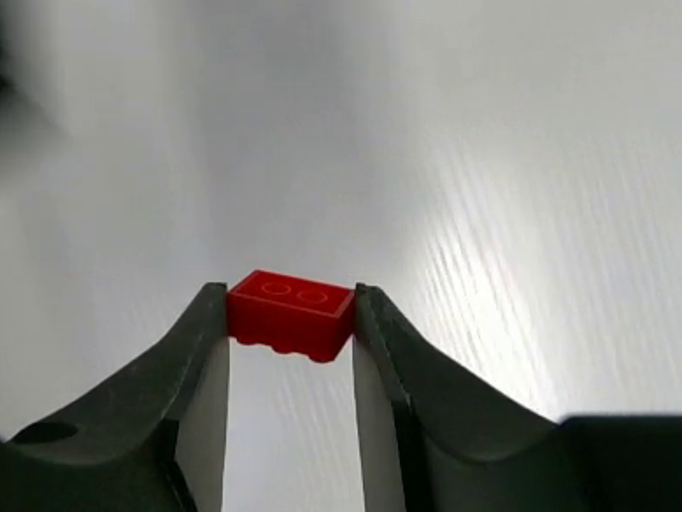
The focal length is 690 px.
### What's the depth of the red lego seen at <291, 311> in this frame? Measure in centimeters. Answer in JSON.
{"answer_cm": 13.3}

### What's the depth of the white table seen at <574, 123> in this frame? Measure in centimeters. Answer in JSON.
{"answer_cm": 28.5}

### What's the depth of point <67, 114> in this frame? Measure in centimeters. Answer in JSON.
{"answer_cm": 29.7}

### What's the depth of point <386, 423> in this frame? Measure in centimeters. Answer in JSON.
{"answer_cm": 8.8}

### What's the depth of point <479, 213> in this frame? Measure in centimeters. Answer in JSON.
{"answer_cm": 29.4}

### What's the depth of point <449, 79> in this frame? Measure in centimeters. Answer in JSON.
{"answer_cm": 28.5}

